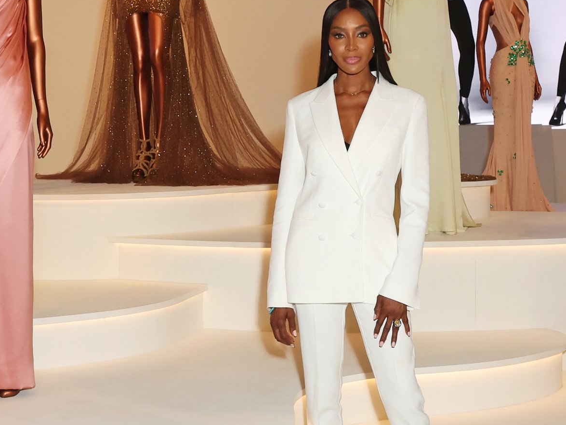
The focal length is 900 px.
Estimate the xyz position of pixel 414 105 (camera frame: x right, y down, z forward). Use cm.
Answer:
(37, -30, 252)

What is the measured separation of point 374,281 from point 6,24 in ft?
5.09

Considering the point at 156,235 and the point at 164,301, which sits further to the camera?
the point at 156,235

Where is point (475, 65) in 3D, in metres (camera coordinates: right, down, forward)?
(1.79, -1.36, 8.30)

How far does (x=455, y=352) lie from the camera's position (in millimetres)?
3653

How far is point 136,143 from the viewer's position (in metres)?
5.48

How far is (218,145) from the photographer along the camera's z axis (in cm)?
556

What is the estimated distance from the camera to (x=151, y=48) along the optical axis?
539cm

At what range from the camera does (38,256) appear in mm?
4509

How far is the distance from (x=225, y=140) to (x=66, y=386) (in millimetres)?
2560

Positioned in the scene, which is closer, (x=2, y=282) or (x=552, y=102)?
(x=2, y=282)

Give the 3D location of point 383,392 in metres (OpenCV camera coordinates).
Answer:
(0.29, 0.51, 2.57)

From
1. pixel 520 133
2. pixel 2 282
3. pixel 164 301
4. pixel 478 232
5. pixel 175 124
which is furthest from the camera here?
pixel 520 133

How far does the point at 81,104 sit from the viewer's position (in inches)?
272

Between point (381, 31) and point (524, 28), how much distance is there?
4371 mm

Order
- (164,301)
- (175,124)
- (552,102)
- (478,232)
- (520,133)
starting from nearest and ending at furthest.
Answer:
(164,301) < (478,232) < (175,124) < (520,133) < (552,102)

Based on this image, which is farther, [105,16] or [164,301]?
[105,16]

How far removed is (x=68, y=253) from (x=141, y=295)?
0.70 metres

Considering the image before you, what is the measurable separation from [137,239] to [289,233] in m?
2.07

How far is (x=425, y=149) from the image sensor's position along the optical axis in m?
2.53

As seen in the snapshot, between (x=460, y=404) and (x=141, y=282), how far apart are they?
171cm

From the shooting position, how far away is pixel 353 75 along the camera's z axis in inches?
101

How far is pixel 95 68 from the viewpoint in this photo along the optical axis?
5731mm
